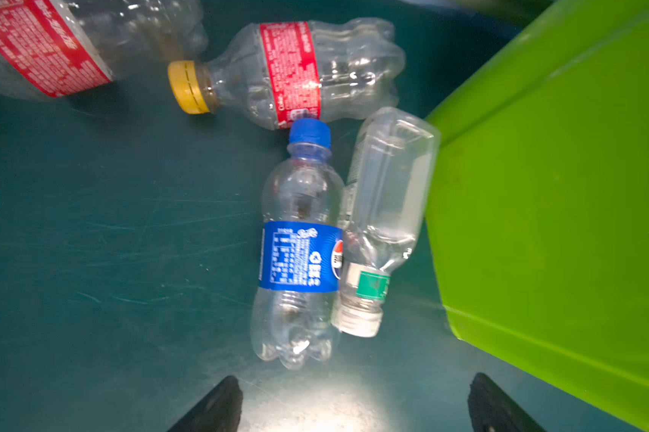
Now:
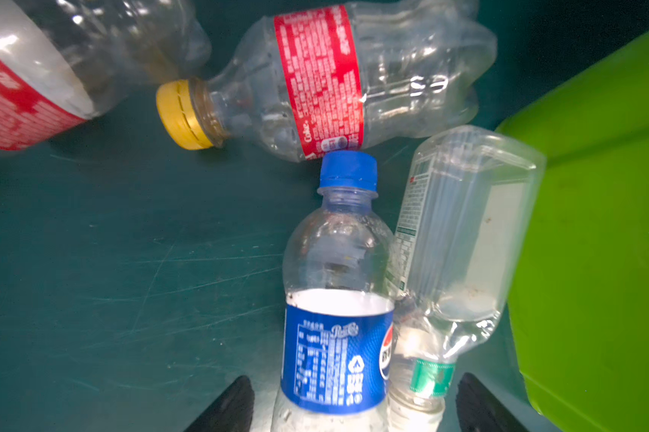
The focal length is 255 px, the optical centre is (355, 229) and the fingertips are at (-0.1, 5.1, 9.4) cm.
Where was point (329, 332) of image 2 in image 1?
[296, 234]
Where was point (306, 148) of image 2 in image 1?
[280, 115]
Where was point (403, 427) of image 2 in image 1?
[351, 325]
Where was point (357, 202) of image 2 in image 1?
[316, 154]
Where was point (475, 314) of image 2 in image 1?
[399, 237]
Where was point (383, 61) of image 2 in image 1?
[333, 62]
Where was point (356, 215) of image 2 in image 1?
[316, 163]
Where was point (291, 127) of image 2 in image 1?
[269, 98]
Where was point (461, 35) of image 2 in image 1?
[382, 49]
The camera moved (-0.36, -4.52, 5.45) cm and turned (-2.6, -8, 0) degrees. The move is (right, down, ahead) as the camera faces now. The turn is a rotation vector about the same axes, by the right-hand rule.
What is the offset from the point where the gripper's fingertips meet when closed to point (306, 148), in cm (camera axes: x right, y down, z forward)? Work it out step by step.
Match in image 1: (280, 115)
Lens distortion: small, but non-square pixels can throw off triangulation
Depth by eye ≈ 12.2 cm
Right of the camera ≈ -2.3 cm
Down from the camera ≈ -3.7 cm
From the fingertips = (right, down, depth) - fingertips = (-2.3, -3.7, 12.2) - (-0.1, 5.1, 9.4) = (-2.2, -8.8, 2.8) cm
Would the fingertips close on that exact spot? no
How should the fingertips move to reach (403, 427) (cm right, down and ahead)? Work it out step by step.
Match in image 1: (351, 325)
Lens distortion: small
Without the rotation = (351, 325) rotated by (2.6, 8, 0) degrees = (387, 313)
Parallax in y = 313 - 427 = -114 px
Pixels from centre = 313 - 229 = 84 px
Depth = (focal length × move down - pixels from centre × move ahead) / parallax = (255 × (-4.52) - 84 × 5.45) / (-114) = (-1152.6 - 457.8) / (-114) = -1610.4 / (-114) = 14.1 cm
Right of the camera ≈ 2.7 cm
Down from the camera ≈ 10.2 cm
From the fingertips = (right, down, depth) - fingertips = (2.7, 10.2, 14.1) - (-0.1, 5.1, 9.4) = (2.8, 5.1, 4.7) cm
Would the fingertips close on that exact spot? no
